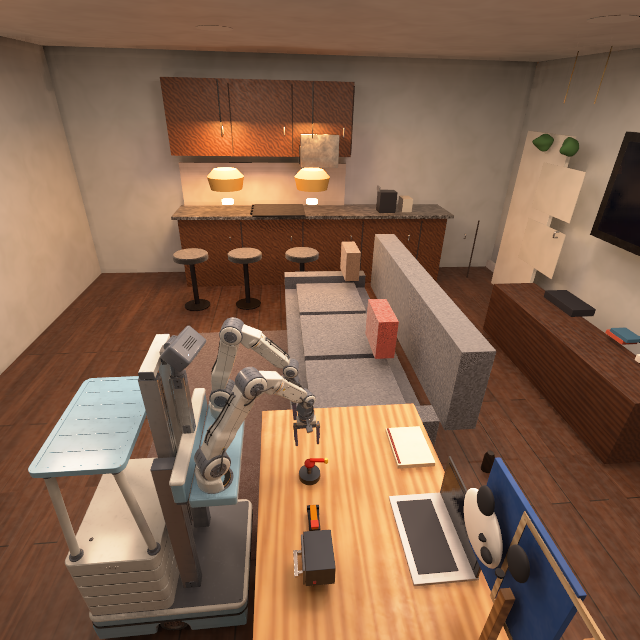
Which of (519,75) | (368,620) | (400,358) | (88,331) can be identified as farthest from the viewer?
(519,75)

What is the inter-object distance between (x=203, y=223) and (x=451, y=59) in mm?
3632

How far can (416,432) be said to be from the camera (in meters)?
2.04

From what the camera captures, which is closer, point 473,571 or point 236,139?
point 473,571

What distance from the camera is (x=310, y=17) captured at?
2.60 m

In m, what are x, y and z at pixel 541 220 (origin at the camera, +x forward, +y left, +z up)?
(4.576, -2.522, 1.133)

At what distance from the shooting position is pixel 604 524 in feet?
8.04

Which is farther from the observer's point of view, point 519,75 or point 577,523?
point 519,75

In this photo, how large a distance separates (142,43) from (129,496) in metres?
4.48

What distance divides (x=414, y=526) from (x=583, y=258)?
13.018 ft

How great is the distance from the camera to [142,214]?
5412 mm

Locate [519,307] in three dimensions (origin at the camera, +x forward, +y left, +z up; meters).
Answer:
(3.775, -1.873, 0.117)

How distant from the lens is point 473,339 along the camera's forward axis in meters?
2.34

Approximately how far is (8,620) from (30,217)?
11.968 feet

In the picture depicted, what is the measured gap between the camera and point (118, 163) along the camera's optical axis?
508.5 centimetres

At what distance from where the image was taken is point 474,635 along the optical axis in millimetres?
1290

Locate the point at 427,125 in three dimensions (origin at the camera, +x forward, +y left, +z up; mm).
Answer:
(5222, -1396, 2527)

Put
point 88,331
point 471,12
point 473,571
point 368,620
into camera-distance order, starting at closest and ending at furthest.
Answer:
1. point 368,620
2. point 473,571
3. point 471,12
4. point 88,331

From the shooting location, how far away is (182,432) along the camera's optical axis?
62.80 inches

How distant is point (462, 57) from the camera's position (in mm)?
4705

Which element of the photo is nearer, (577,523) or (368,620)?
(368,620)

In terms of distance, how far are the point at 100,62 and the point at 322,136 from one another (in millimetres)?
2649

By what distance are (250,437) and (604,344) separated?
286.3cm
